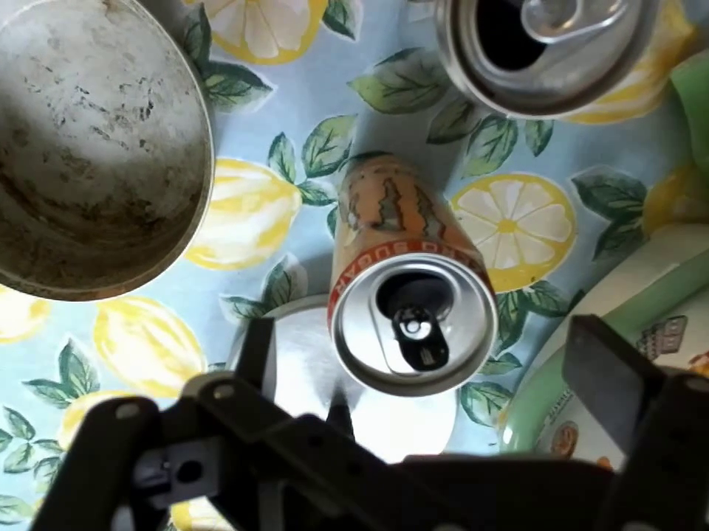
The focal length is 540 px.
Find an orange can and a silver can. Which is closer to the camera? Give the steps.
Orange can: pixel (412, 297), depth: about 17.5 cm
Silver can: pixel (537, 54), depth: about 14.3 cm
Comparison: 14.3 < 17.5
Closer: silver can
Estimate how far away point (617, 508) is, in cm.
7.3
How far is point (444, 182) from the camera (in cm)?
31.1
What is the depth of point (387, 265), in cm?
17.0
